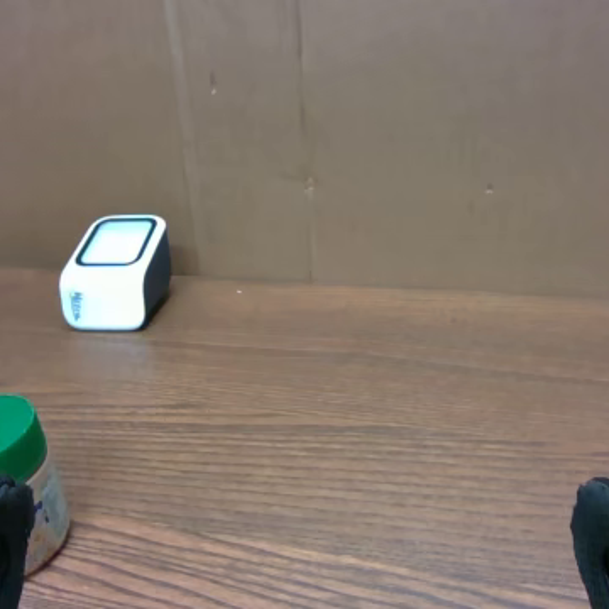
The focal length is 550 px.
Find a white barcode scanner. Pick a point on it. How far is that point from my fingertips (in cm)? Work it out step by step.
Where the fingertips would meet: pixel (312, 503), depth ≈ 9.5 cm
White barcode scanner: pixel (117, 273), depth ≈ 54.9 cm
Forward = object depth − fingertip depth = 54.9 − 9.5 = 45.4 cm
Right of the fingertips ≈ -19.6 cm
Down from the fingertips ≈ -6.4 cm
Distance = √(forward² + right² + down²) = √(45.4² + (-19.6)² + (-6.4)²) = 49.9 cm
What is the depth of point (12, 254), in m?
0.776
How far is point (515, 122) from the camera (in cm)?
53.4
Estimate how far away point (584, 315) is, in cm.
55.5
